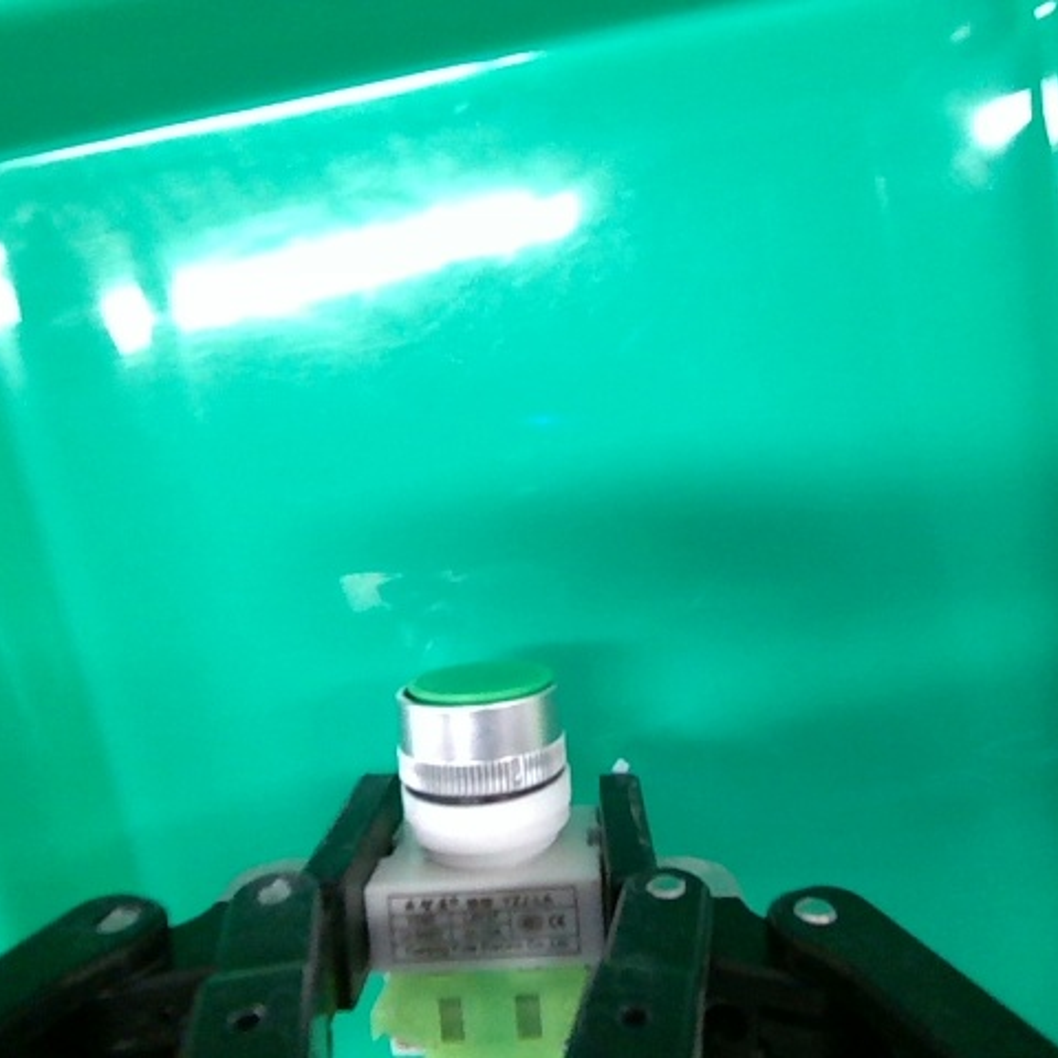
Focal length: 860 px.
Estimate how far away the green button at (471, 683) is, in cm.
14.4
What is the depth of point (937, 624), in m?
0.177
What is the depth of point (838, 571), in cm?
17.6
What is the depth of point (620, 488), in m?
0.174
